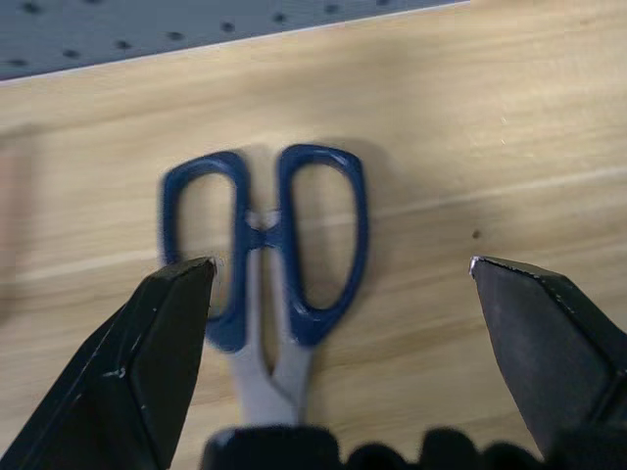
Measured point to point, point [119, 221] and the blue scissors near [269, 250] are 63 millimeters apart.
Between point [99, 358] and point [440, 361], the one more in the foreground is point [99, 358].
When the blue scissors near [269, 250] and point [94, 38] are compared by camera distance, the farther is point [94, 38].
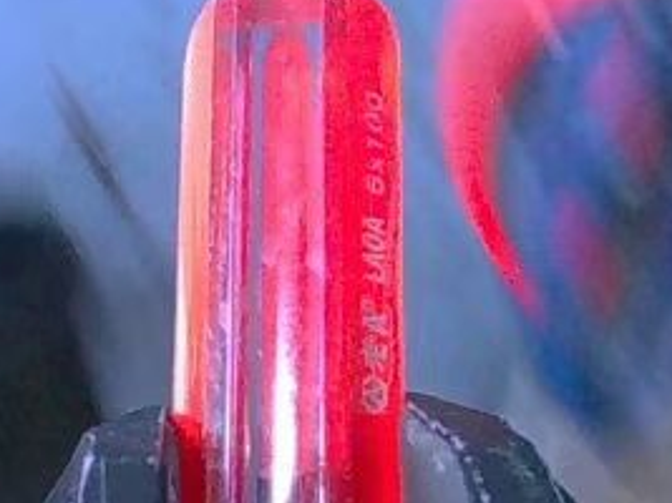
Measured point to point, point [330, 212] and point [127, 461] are 31 millimeters apart.
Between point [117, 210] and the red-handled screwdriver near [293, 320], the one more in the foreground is the red-handled screwdriver near [293, 320].
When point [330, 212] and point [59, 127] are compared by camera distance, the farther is point [59, 127].
